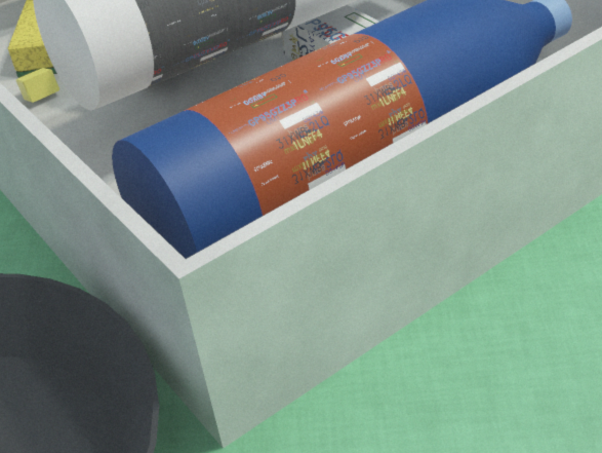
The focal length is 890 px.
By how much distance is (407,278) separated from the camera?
1.582ft

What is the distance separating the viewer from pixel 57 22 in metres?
0.56

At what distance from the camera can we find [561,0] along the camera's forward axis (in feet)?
1.92

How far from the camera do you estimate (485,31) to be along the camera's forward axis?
1.704ft

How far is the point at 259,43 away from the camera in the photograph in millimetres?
763

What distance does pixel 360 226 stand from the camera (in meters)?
0.43

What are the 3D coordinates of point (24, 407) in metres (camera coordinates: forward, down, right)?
(0.480, 0.098, -0.151)

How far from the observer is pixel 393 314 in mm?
490

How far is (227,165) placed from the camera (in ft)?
1.45

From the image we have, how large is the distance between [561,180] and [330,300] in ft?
0.58

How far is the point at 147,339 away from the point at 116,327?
20 mm

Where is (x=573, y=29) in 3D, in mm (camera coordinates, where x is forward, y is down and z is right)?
(659, -145, 200)

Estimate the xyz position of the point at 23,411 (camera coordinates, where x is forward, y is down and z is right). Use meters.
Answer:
(0.478, 0.100, -0.151)

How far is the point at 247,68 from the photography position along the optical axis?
73.4cm
